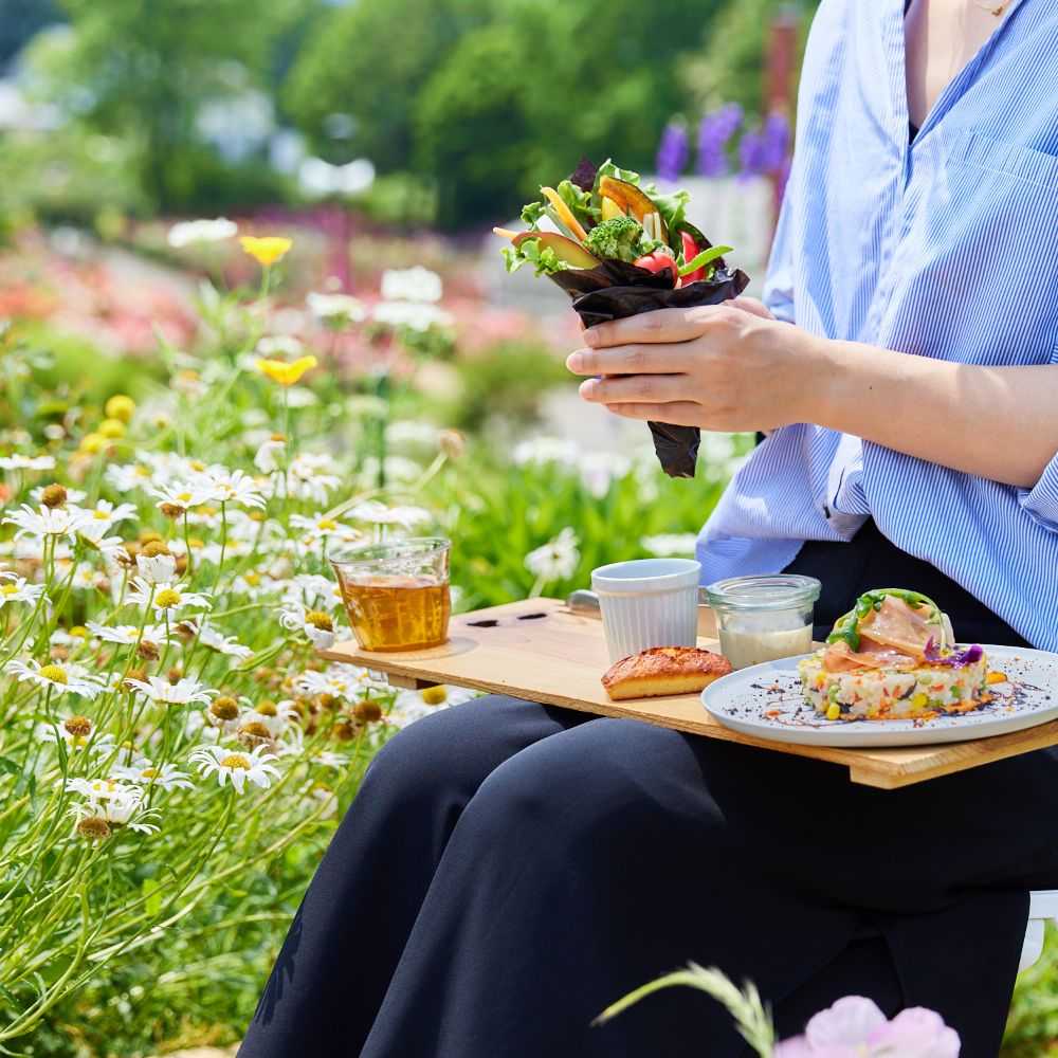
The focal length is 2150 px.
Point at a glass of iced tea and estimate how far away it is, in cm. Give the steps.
Position in the image: (397, 593)
Endpoints: (365, 545), (431, 645)
Apparent size = √((431 - 365)² + (645 - 545)²) = 120 px
Real size ≈ 9.3 cm
Depth = focal length · real size / apparent size = 2150 · 9.3 / 120 = 166.6 cm
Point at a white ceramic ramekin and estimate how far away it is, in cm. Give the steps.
Position in the image: (648, 604)
Endpoints: (602, 617), (697, 590)
Apparent size = √((697 - 602)² + (617 - 590)²) = 99 px
Real size ≈ 7.3 cm
Depth = focal length · real size / apparent size = 2150 · 7.3 / 99 = 158.5 cm
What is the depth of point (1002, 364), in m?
1.640
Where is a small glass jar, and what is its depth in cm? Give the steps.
Position in the image: (763, 616)
Endpoints: (716, 627), (818, 597)
Apparent size = √((818 - 716)² + (627 - 597)²) = 106 px
Real size ≈ 7.7 cm
Depth = focal length · real size / apparent size = 2150 · 7.7 / 106 = 156.2 cm
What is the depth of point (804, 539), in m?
1.764
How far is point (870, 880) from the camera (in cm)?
146.1
